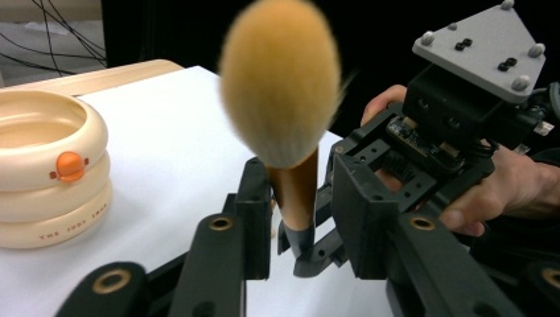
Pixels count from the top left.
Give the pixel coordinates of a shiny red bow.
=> shiny red bow not found
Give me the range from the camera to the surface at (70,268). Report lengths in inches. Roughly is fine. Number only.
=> 9
